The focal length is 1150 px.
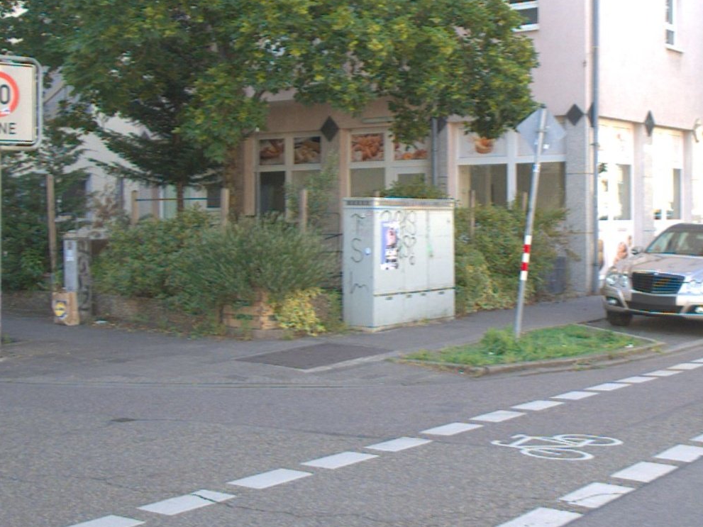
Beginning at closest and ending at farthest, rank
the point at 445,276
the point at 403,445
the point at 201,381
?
the point at 403,445
the point at 201,381
the point at 445,276

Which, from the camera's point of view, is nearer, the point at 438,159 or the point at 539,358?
the point at 539,358

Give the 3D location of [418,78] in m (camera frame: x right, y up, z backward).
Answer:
(0.89, 2.35, -15.16)

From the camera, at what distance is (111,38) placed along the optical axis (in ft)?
44.9

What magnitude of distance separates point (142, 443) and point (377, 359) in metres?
4.91

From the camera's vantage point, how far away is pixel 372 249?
14.7 meters

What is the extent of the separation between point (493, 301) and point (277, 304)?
4808 millimetres

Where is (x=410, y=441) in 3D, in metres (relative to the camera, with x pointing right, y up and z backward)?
(0.40, -1.15, -7.80)

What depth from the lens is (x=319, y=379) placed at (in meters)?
11.2

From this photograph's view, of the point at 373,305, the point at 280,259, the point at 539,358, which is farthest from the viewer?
the point at 373,305

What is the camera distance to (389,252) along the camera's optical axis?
1488 cm

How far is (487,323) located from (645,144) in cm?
903

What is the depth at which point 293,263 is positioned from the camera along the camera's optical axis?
1394cm

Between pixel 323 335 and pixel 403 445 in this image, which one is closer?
pixel 403 445

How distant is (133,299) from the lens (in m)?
15.8

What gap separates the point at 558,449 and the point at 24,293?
39.4ft

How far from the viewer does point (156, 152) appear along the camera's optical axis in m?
24.5

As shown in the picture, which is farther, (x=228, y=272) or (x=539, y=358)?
(x=228, y=272)

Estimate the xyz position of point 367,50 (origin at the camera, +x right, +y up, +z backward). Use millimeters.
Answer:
(192, 2492, -13978)

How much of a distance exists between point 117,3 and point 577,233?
9.89m

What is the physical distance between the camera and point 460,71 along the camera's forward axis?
1591 cm

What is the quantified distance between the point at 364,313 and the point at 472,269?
305 cm

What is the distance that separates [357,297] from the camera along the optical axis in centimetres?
1486
